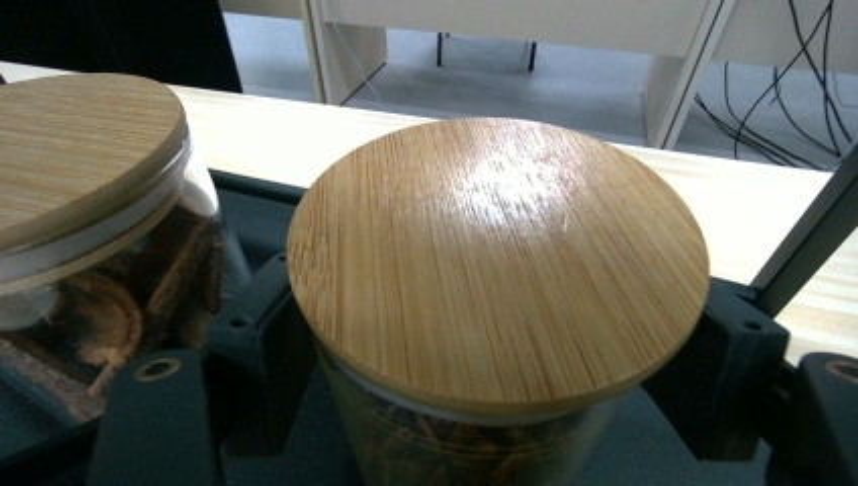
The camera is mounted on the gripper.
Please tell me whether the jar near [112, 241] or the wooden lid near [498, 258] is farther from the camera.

That would be the jar.

